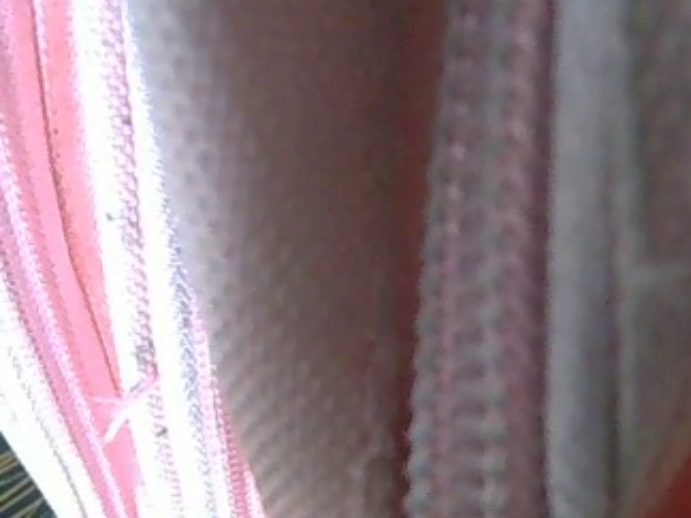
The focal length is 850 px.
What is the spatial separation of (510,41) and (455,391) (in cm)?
2.2

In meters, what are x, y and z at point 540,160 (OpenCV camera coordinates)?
(0.012, -0.006, 0.052)

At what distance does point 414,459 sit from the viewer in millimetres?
56

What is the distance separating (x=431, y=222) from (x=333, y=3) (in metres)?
0.015

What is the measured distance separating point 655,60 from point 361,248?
0.022 metres

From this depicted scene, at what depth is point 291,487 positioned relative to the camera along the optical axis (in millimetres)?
62

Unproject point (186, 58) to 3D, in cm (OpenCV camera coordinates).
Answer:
(-1.0, -1.2, 5.4)

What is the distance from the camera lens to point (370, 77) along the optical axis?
5.7 centimetres

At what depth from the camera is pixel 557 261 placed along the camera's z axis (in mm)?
52

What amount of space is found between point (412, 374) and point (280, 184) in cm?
1.6

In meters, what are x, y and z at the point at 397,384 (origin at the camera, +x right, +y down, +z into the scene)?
(0.004, 0.009, 0.059)

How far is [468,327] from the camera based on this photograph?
54mm

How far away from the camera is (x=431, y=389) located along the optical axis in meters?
0.055

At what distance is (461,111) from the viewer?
0.053m

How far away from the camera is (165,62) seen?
55mm

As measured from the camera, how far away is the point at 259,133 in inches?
2.19

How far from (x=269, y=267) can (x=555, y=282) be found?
0.062 ft

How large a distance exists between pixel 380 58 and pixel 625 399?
2.7 centimetres
